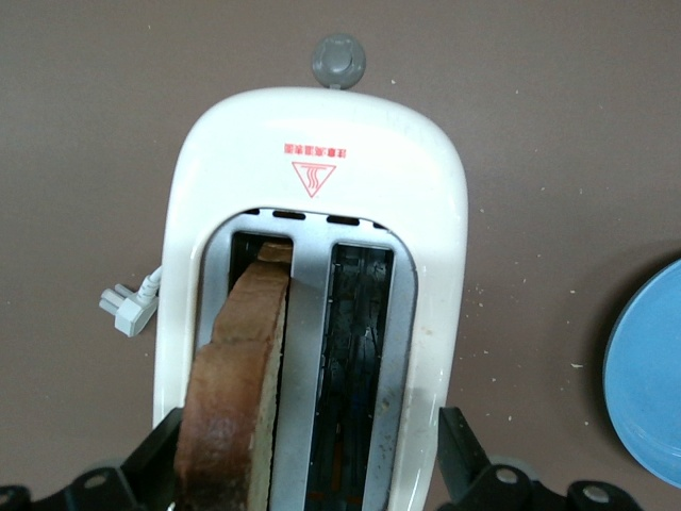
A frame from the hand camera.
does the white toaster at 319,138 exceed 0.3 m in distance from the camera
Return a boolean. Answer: false
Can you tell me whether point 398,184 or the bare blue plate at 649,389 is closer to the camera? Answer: point 398,184
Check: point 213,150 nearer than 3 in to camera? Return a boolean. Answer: false
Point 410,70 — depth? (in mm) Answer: Looks like 310 mm.
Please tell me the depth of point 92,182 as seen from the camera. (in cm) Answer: Somewhere near 32.7 cm.
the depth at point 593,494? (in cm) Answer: 9.4 cm.
